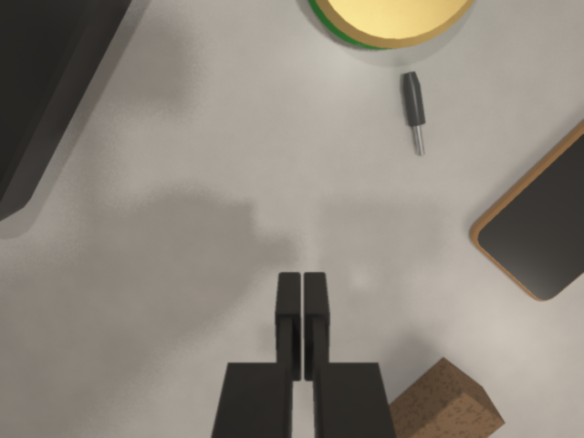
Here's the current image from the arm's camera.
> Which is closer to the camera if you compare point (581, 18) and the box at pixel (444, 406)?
point (581, 18)
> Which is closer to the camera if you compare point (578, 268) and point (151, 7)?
point (151, 7)
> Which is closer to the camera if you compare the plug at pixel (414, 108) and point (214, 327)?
plug at pixel (414, 108)
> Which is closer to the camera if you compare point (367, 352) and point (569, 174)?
point (569, 174)
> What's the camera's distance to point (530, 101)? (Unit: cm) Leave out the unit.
24.4
